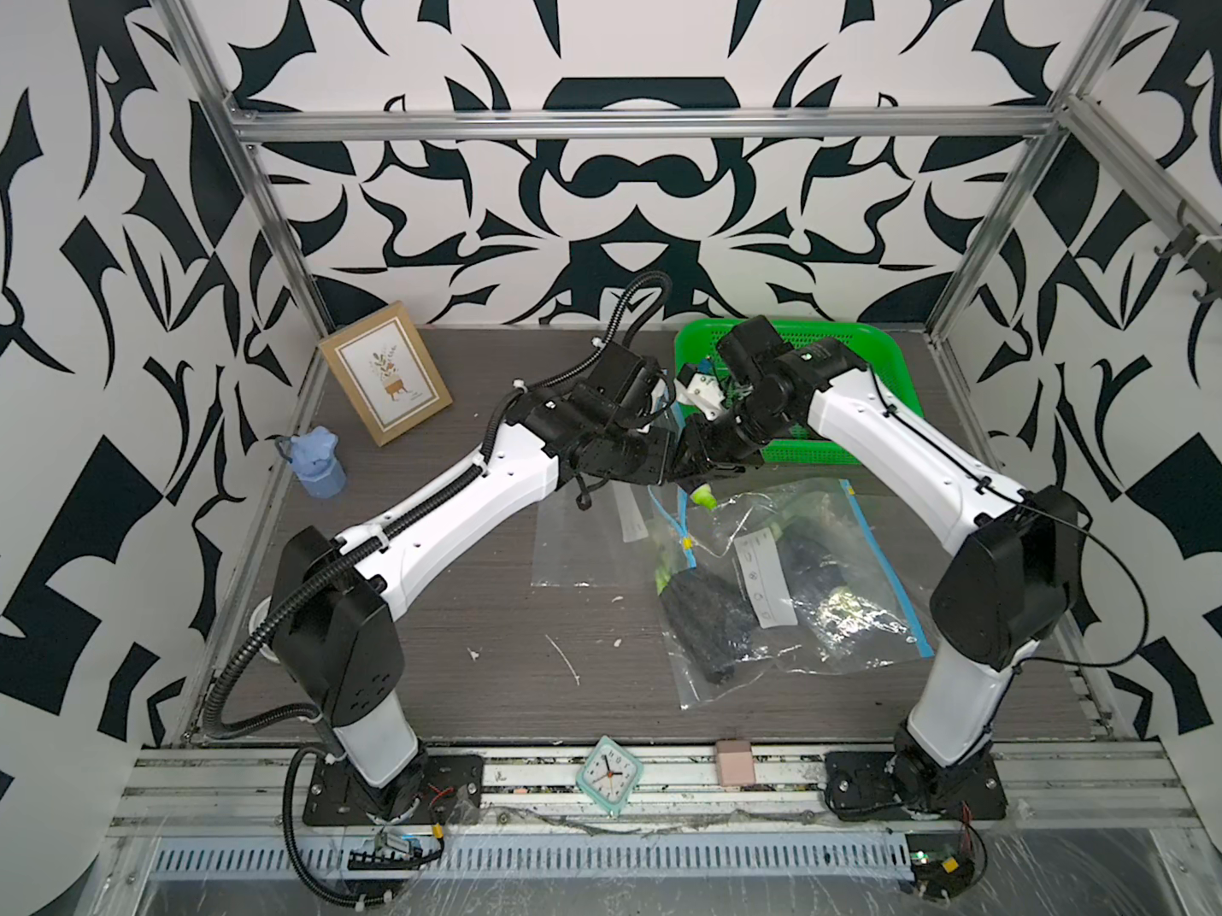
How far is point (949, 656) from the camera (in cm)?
56.8
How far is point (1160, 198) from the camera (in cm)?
74.7
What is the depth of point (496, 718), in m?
0.815
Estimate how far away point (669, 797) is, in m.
0.756
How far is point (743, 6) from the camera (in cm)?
83.5
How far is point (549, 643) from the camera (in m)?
0.870
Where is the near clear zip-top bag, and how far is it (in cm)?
(785, 578), 84.6 cm
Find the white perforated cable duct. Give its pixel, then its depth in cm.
(288, 860), 70.1 cm
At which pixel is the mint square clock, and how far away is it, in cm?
(608, 775), 74.5 cm
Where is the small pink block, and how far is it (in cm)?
(735, 760), 76.2 cm
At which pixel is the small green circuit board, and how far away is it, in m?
(409, 845), 0.719 m
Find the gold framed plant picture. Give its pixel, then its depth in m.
(383, 362), 1.035 m
